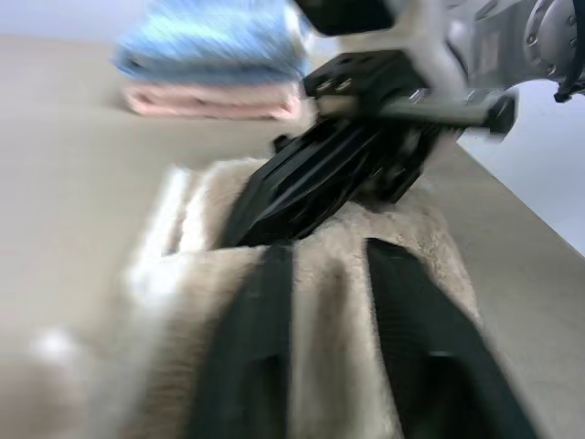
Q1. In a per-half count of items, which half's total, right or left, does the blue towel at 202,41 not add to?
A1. right

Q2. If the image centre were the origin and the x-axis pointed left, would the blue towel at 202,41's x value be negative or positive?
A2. positive

